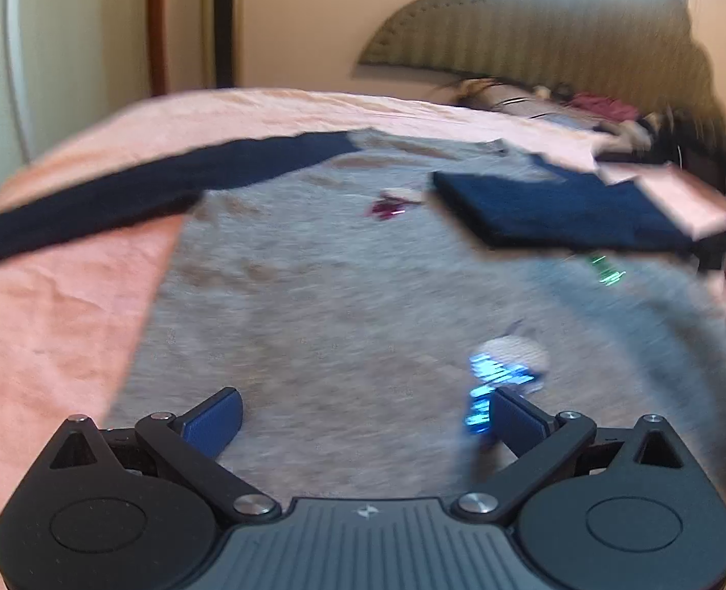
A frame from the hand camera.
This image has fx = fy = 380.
Depth of the spot at pixel (575,432) from the viewer? Roughly is fine. Its depth is about 79 mm.
The spot at pixel (507,93) to the spot at pixel (442,265), how far? Roughly is fine. Roughly 1059 mm in a straight line.
What depth would a depth sensor at the camera report for the spot at pixel (604,355)? Roughly is fine. Somewhere near 176 mm.
Which is closer to the camera if you compare the spot at pixel (662,248) and the spot at pixel (507,93)? The spot at pixel (662,248), by the look of it.
Estimate depth: the spot at pixel (567,210). Roughly is fine. 293 mm.
Could you estimate how far the spot at pixel (143,376) is from the camera? Roughly is fine. Estimated at 141 mm.
